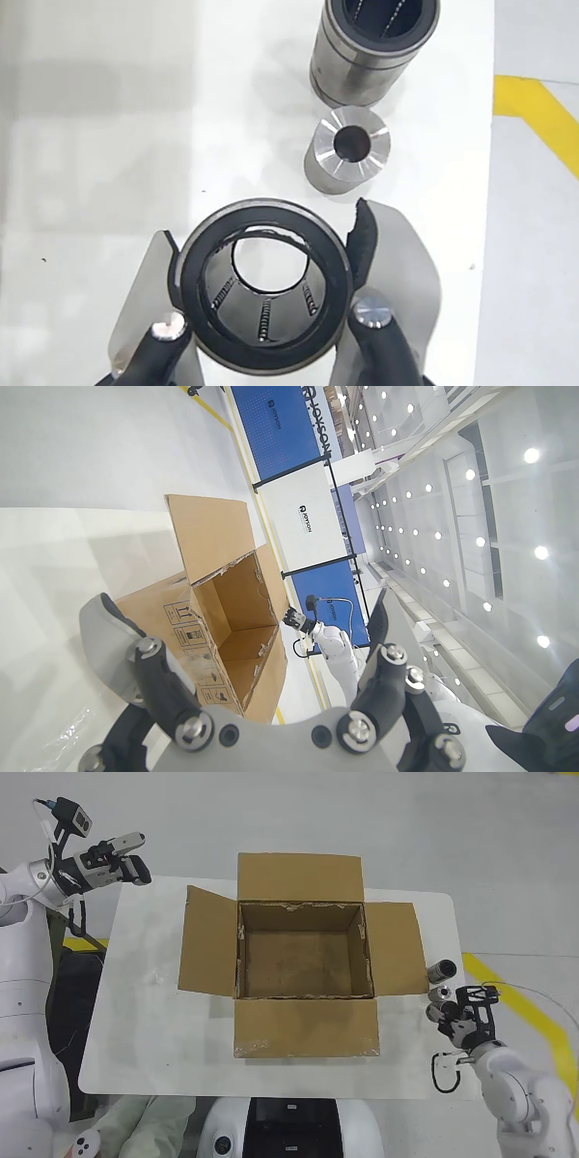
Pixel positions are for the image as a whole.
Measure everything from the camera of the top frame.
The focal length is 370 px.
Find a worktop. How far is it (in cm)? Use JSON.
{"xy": [104, 150], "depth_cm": 22.7}
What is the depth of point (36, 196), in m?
0.227
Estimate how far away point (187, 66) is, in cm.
22.8
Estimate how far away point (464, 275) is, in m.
0.223
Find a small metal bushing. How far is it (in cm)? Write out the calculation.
Position in the image: (345, 150)
Edge pixels: (313, 134), (381, 168)
Size in pixels = √((381 - 313)² + (168 - 134)²) = 76 px
True size ≈ 3.6 cm
Distance = focal length · true size / size in pixels = 370 · 3.6 / 76 = 17.5 cm
